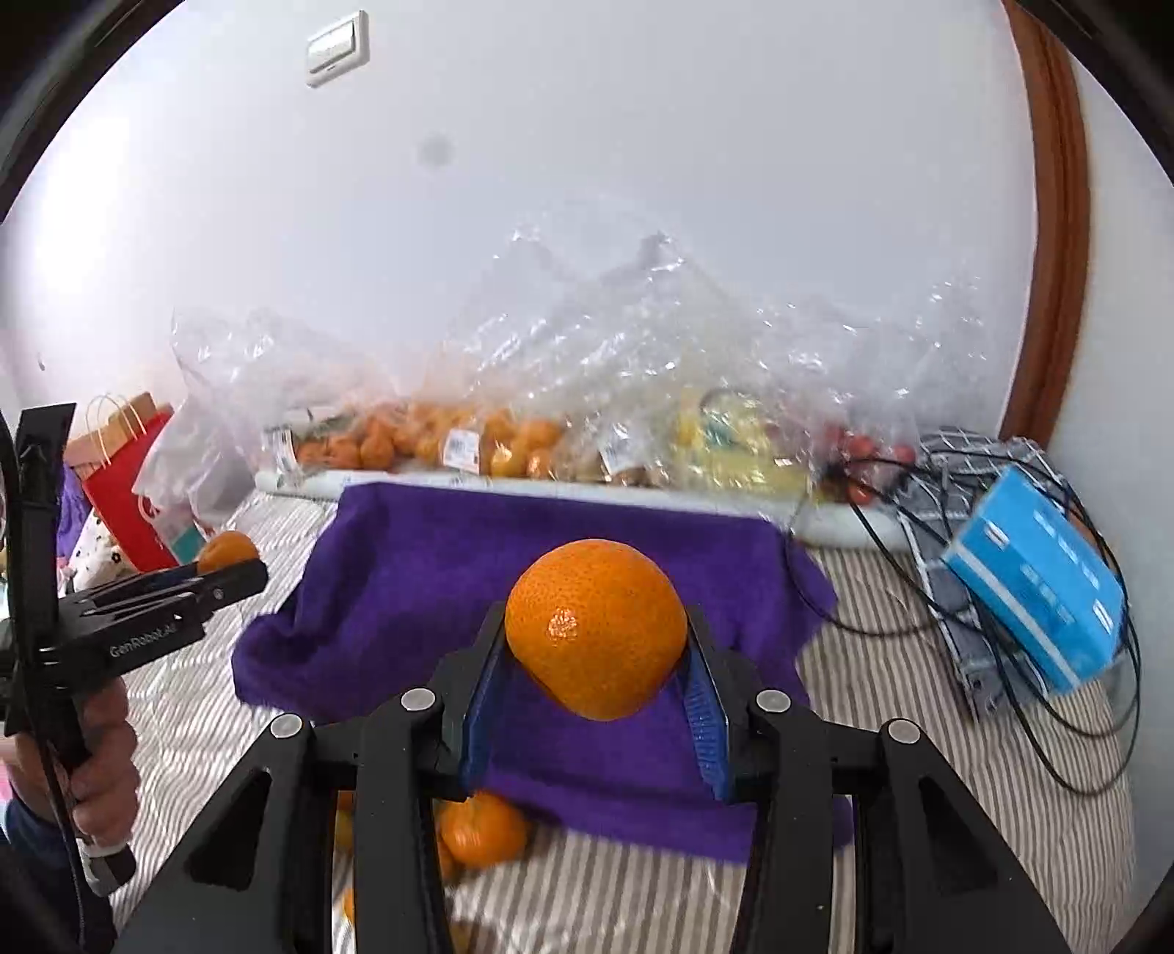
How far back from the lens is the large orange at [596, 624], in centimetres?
9.3 cm
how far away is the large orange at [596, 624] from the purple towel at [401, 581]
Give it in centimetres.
27.9 cm
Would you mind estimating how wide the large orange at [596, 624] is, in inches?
1.6 in
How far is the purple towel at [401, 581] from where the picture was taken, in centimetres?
32.5 cm
